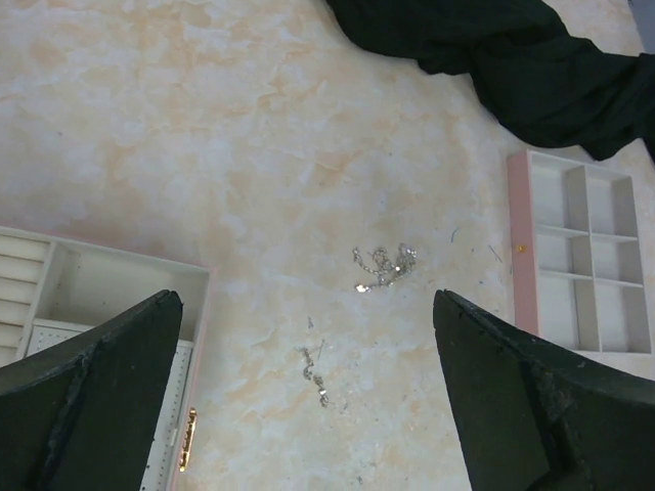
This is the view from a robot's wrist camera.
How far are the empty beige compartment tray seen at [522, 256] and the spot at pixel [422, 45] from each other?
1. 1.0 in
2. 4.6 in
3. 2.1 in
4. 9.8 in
4
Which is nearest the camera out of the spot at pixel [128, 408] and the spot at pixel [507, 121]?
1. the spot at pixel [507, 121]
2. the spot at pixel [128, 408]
2
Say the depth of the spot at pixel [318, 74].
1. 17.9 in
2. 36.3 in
1
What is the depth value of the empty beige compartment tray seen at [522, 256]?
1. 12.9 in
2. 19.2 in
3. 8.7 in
2
